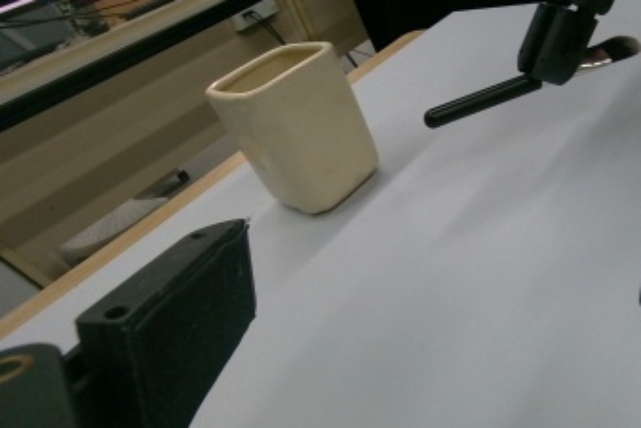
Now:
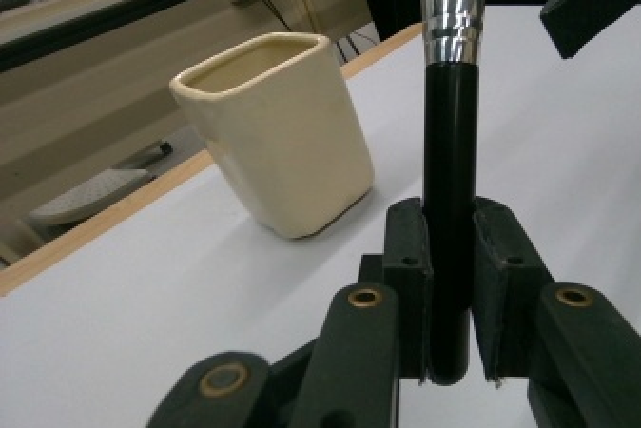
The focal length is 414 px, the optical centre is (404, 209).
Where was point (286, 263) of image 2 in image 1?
[309, 234]
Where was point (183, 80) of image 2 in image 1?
[217, 88]
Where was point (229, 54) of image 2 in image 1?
[250, 65]
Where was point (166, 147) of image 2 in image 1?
[183, 175]
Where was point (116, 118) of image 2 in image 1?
[138, 149]
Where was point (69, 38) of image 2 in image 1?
[95, 77]
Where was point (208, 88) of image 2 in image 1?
[239, 90]
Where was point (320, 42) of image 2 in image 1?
[324, 47]
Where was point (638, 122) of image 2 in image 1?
[600, 93]
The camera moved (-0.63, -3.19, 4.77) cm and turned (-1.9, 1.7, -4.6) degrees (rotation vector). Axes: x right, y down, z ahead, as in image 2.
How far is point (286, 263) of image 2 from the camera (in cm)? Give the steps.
Match in image 1: (309, 234)
Lens distortion: small
Without the rotation = (309, 234) rotated by (1.9, -1.7, 4.6) degrees = (295, 212)
Parallax in y = 212 - 263 = -51 px
Pixels from centre = 212 - 209 = 3 px
Depth = (focal length · move down - pixels from centre · move ahead) / parallax = (414 · (-3.19) - 3 · 4.77) / (-51) = (-1320.66 - 14.31) / (-51) = -1334.97 / (-51) = 26.2 cm
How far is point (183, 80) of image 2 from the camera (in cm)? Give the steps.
Match in image 1: (217, 88)
Lens distortion: small
Without the rotation = (217, 88) rotated by (1.9, -1.7, 4.6) degrees = (211, 56)
Parallax in x = 211 - 183 = 28 px
Pixels from centre = 211 - 404 = -193 px
Depth = (focal length · move right - pixels from centre · move ahead) / parallax = (414 · (-0.63) - (-193) · 4.77) / 28 = (-260.82 - (-920.61)) / 28 = 659.79 / 28 = 23.6 cm
